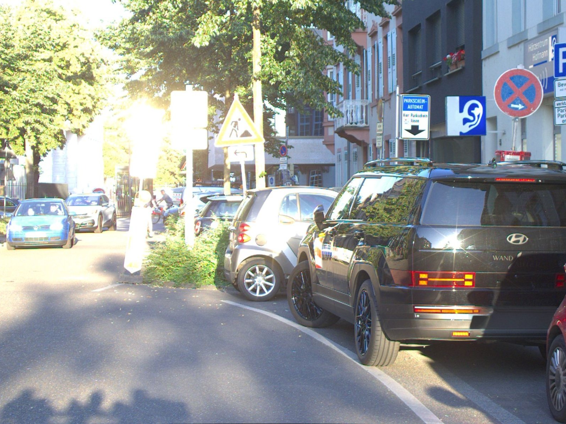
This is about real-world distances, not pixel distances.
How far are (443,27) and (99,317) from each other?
1966 cm

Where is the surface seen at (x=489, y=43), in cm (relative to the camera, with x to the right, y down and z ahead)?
(451, -367, 2663)

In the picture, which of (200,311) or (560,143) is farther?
(560,143)

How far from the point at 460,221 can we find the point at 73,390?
318 centimetres

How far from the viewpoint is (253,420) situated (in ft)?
26.2

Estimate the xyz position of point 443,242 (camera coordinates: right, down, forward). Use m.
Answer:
(1.23, 0.23, 9.28)

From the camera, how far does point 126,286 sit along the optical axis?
19211mm

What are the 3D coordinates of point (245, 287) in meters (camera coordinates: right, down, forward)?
(-0.54, 1.07, 17.44)

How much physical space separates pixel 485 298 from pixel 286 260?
23.4 feet

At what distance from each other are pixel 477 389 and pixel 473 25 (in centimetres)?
2021

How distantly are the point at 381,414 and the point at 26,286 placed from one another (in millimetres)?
11606

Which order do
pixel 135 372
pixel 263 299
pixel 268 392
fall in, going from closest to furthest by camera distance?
pixel 268 392
pixel 135 372
pixel 263 299

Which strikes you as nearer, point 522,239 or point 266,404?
point 266,404

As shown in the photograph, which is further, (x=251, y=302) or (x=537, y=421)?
(x=251, y=302)

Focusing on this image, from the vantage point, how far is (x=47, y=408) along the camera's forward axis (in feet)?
27.4

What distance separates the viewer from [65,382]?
9.35 m

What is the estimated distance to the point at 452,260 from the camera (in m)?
9.36

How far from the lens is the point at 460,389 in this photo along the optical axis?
932 centimetres

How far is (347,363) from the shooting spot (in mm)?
10501

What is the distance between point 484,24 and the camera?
1048 inches

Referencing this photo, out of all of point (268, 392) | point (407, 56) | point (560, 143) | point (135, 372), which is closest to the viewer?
point (268, 392)

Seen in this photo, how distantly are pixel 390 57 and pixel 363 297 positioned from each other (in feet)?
98.8

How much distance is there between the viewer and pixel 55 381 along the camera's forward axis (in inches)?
373
